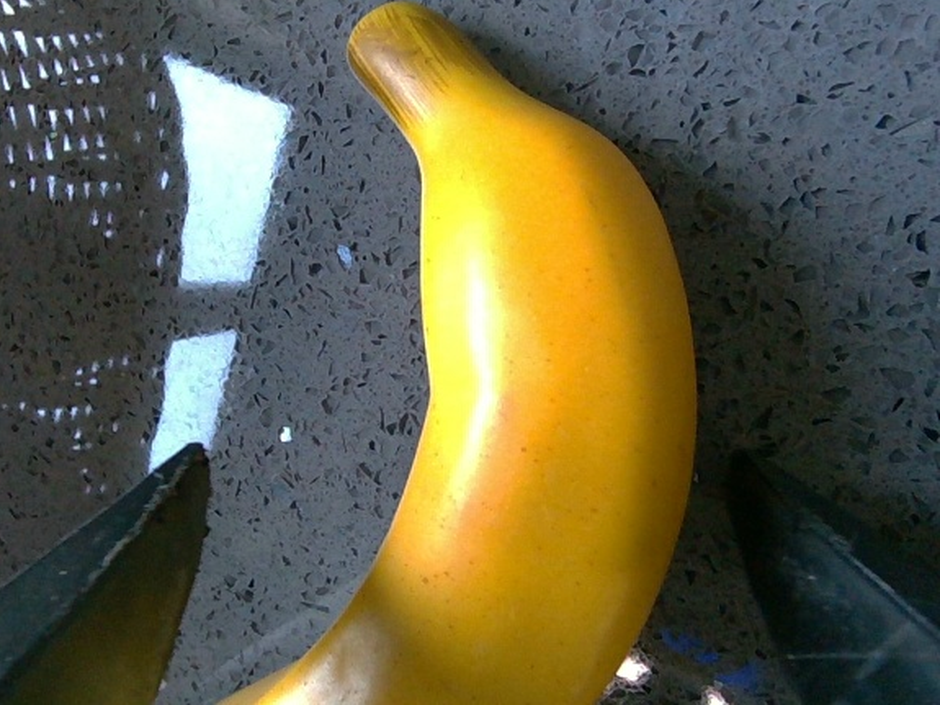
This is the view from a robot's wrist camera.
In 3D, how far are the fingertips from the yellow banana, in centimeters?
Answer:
2.6 centimetres
